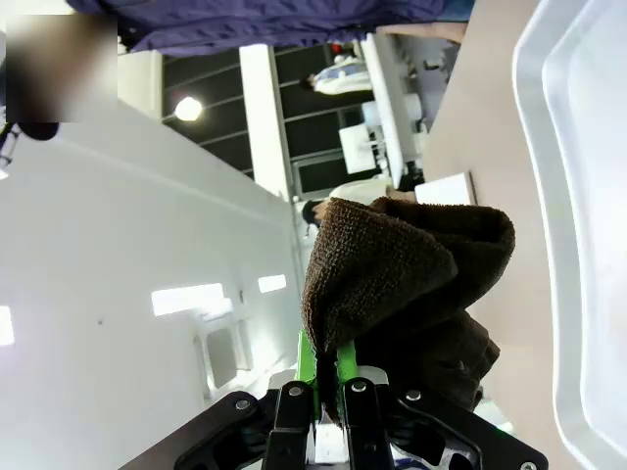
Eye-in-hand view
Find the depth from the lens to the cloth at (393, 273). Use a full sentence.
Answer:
Relative to the camera, the cloth at (393, 273) sits at a depth of 0.116 meters.
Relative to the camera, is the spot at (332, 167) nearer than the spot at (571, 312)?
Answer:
No.
